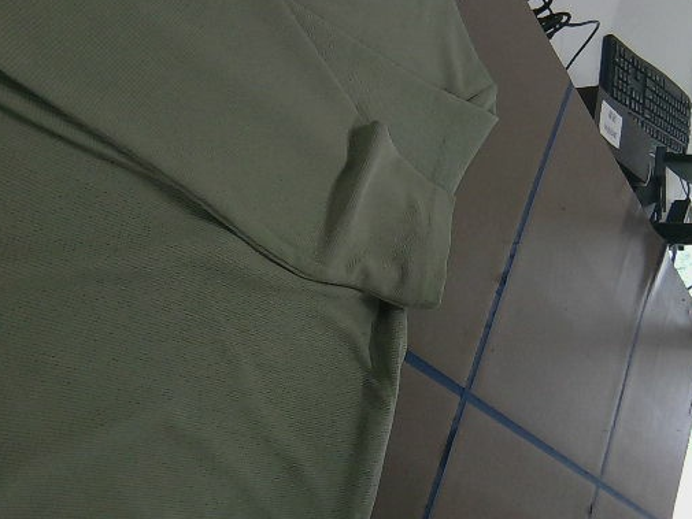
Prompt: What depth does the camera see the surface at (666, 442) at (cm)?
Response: 111.3 cm

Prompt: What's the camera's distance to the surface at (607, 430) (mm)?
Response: 909 mm

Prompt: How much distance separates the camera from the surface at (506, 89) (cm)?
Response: 65.4 cm

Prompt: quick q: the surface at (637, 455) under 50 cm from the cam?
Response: no

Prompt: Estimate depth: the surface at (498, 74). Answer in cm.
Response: 64.2 cm

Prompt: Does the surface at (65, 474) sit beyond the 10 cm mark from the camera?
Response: yes

